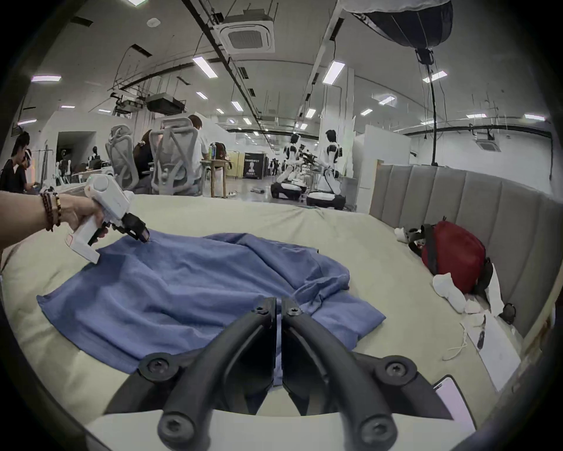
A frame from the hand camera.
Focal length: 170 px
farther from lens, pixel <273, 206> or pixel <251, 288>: Pixel <273, 206>.
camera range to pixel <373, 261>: 42.3 cm.
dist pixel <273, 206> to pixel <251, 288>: 67.9 cm.
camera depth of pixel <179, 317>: 18.6 cm.
